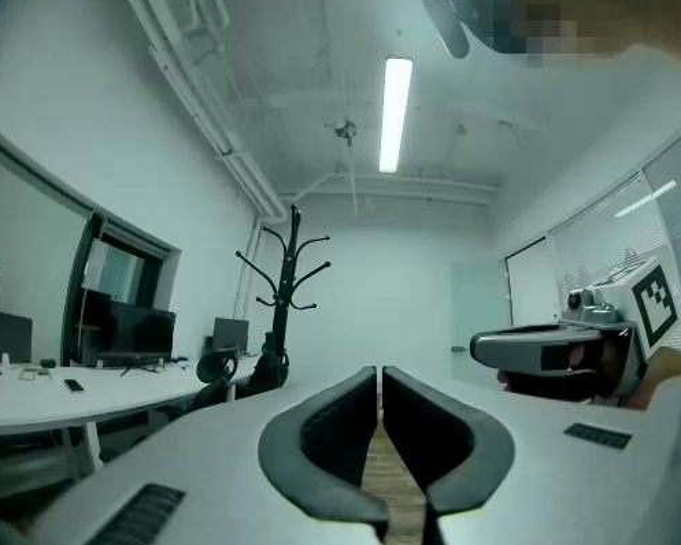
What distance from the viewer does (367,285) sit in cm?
300.8

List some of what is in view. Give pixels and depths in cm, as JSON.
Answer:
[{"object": "branching hooks", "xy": [289, 264], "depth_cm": 84.6}]

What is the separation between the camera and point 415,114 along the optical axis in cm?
201.6

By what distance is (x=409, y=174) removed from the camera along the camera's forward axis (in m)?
2.971

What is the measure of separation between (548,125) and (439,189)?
1922mm

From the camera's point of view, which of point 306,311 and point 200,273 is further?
point 306,311

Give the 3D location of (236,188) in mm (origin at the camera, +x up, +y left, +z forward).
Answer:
(1104, 1418, 2583)

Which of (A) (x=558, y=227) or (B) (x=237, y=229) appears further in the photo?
(B) (x=237, y=229)

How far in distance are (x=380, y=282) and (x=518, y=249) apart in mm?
2124

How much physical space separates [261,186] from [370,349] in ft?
8.614

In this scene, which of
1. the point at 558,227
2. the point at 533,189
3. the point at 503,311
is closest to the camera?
the point at 558,227

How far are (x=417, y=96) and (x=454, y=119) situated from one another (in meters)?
0.579

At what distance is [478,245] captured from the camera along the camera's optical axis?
2.957 meters

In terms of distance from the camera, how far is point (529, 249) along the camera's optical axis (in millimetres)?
2100

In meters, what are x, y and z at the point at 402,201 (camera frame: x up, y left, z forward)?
(1.224, -1.035, 3.323)

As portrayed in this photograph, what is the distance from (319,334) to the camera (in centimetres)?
290.7

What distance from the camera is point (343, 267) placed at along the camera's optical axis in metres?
3.120

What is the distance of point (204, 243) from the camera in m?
2.191
